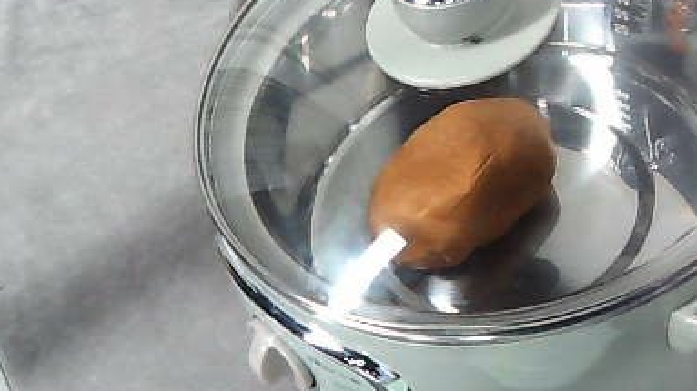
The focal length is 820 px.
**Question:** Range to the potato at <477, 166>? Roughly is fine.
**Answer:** Estimated at 35 cm.

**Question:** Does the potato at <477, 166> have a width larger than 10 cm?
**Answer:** No

